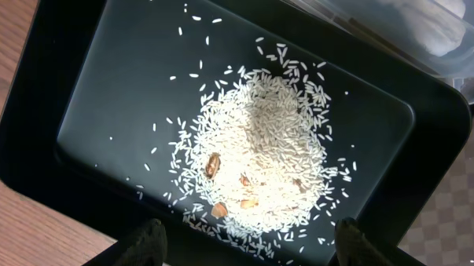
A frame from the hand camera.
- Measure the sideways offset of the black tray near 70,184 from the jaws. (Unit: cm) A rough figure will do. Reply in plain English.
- The lateral shift required before the jaws line up with the black tray near 70,184 is 14 cm to the left.
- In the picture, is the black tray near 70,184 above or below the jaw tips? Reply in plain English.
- The black tray near 70,184 appears above the jaw tips in the picture.
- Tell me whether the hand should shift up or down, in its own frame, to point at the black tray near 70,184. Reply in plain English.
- To aim directly at the black tray near 70,184, the end effector must shift, in its own frame, down.
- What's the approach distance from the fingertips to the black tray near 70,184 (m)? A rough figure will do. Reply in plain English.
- The forward offset of the black tray near 70,184 from the gripper's fingertips along the gripper's pointing direction is 0.09 m.
